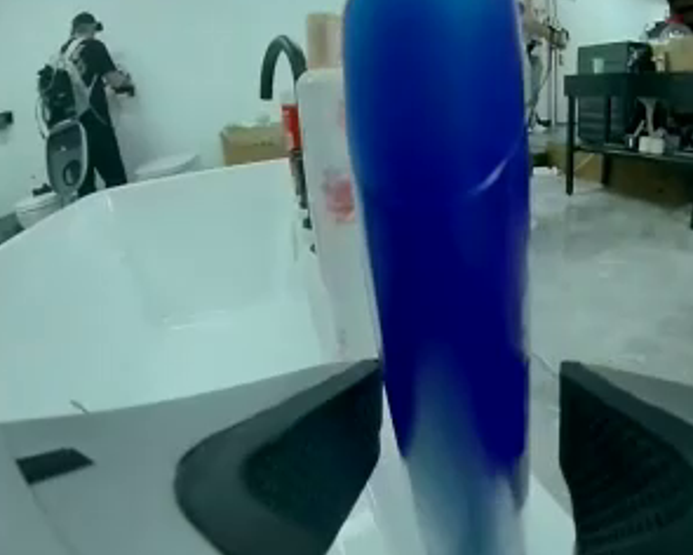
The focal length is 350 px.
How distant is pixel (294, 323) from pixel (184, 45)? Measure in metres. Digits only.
2.767
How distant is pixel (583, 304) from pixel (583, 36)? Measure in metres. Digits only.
4.394
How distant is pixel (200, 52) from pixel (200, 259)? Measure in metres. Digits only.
2.400
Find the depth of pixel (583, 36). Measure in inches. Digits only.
125.5
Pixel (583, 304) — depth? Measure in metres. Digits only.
1.118
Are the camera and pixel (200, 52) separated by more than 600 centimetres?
no
